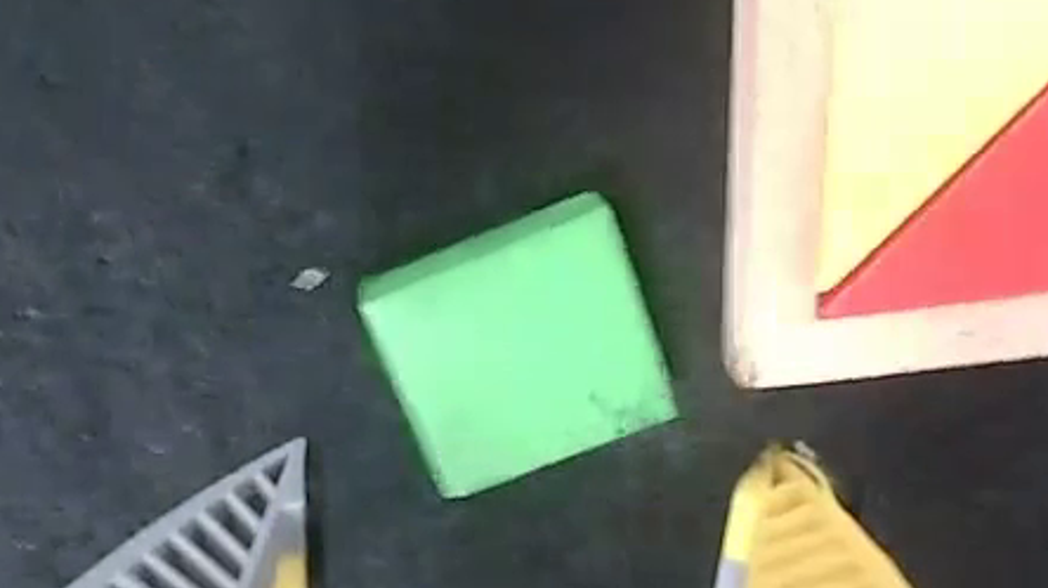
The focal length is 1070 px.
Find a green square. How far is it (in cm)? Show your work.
Location: (518, 345)
Endpoints: (395, 394), (642, 300)
Span in pixels = √((642 − 395)² + (394 − 300)²) = 264 px
Physical span ≈ 3.6 cm
Depth = focal length × physical span ÷ span in pixels = 1070 × 3.6 ÷ 264 = 14.6 cm
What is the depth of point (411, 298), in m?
0.144
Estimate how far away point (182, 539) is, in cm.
11.0
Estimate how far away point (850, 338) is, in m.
0.154
